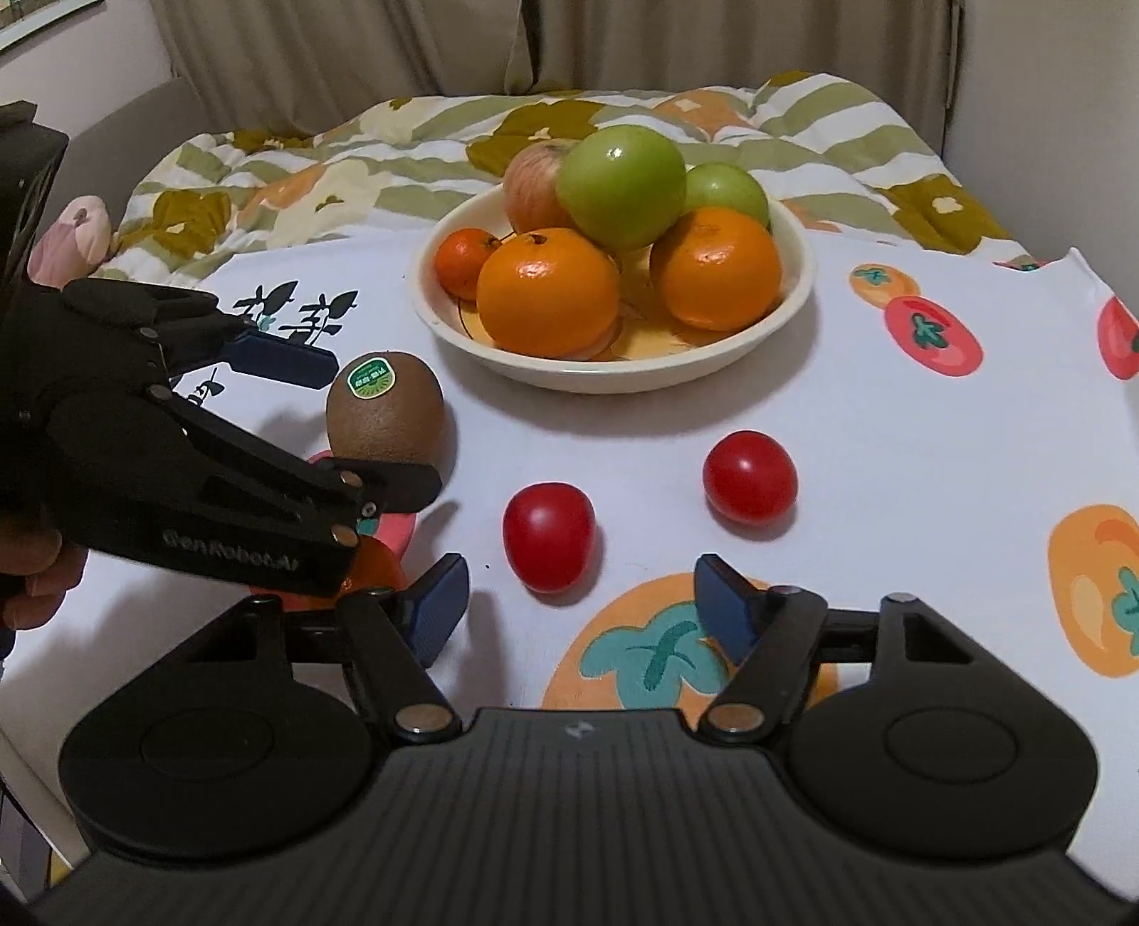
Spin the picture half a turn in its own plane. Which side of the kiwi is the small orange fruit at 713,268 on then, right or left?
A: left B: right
A

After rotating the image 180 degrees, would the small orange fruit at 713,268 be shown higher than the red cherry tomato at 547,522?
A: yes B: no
B

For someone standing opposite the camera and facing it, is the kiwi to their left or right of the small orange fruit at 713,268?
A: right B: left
A

